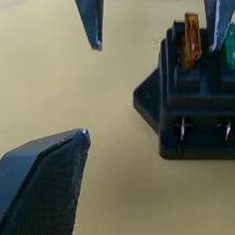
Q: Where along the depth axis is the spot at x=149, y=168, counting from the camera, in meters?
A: 0.168 meters
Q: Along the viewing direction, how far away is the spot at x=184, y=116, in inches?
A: 5.9 inches
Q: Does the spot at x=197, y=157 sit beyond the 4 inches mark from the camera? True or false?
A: true
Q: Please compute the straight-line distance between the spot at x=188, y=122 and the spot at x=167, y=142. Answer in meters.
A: 0.013 meters
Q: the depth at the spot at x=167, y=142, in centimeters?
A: 15.9 centimeters
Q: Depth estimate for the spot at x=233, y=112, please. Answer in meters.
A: 0.148 meters
